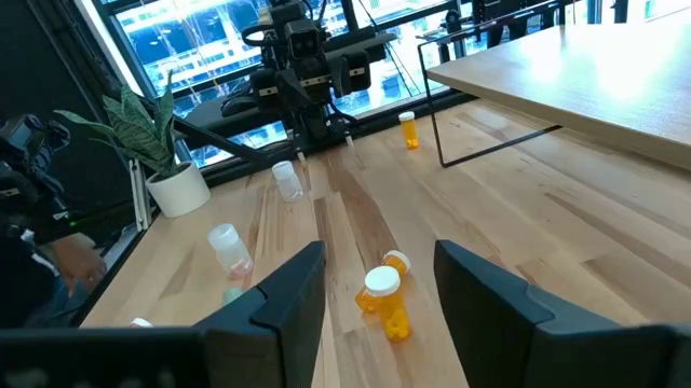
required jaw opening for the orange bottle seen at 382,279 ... 0.022m.
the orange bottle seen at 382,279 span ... 0.064m.
